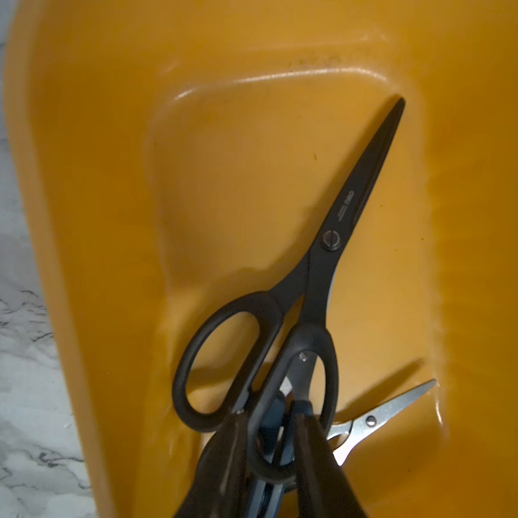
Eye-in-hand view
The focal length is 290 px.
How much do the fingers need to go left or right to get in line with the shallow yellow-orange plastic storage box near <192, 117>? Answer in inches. Left 1.4 in.
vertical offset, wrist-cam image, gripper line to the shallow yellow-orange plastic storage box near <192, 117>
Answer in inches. Up 3.3 in.
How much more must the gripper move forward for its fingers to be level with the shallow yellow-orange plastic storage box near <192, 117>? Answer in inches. 3.3 in.
